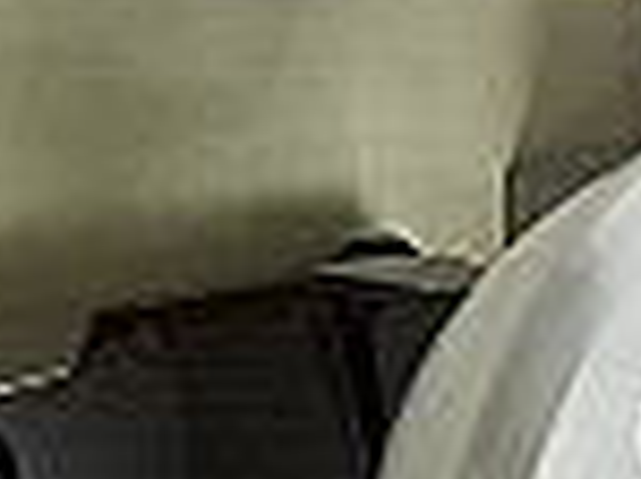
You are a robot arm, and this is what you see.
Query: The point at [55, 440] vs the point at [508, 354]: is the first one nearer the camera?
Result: no
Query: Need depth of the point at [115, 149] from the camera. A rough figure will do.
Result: roughly 822 mm
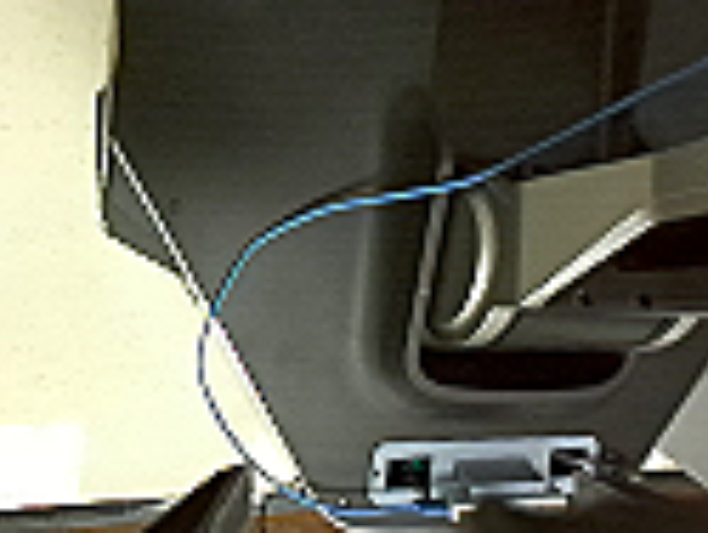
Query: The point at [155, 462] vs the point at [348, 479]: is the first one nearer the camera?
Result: no
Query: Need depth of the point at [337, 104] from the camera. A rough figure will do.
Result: roughly 369 mm
